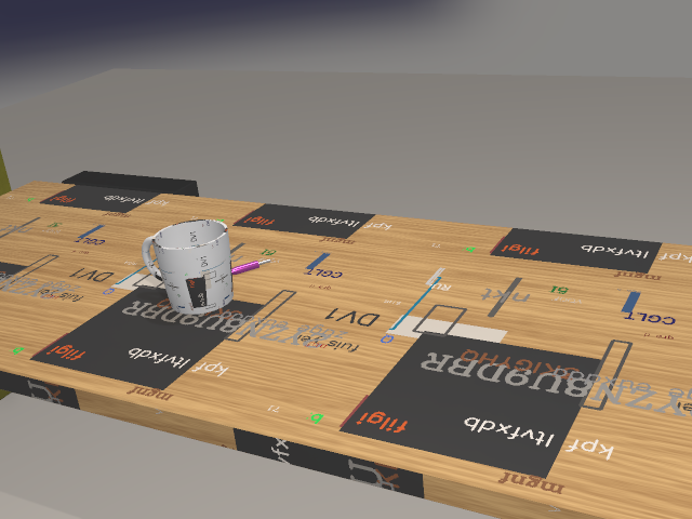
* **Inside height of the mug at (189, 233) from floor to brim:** 7.9 centimetres
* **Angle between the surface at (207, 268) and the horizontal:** 86 degrees
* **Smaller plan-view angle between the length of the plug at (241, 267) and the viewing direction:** 65 degrees
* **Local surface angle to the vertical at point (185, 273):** 4 degrees
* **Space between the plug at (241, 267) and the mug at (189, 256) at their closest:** 2.7 centimetres
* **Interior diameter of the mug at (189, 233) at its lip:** 8.2 centimetres
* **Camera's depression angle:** 24 degrees
